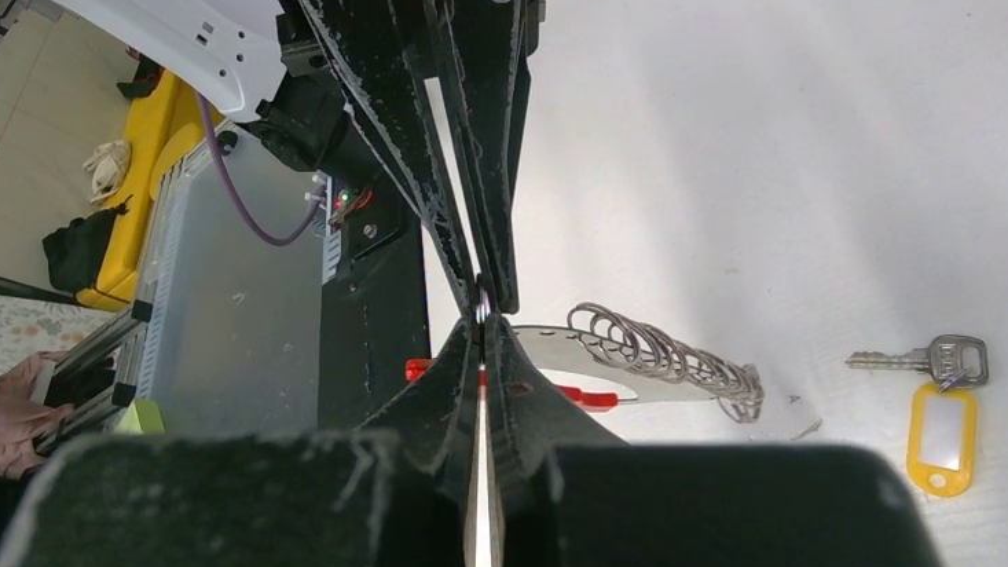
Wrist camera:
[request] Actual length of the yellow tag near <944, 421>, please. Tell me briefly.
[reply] The overall length of the yellow tag near <944, 421> works out to 1.7 inches.
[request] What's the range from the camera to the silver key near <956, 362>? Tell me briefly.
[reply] The camera sees the silver key near <956, 362> at a depth of 10.2 inches.
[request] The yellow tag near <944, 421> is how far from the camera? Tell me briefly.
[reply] The distance between the lens and the yellow tag near <944, 421> is 10.1 inches.
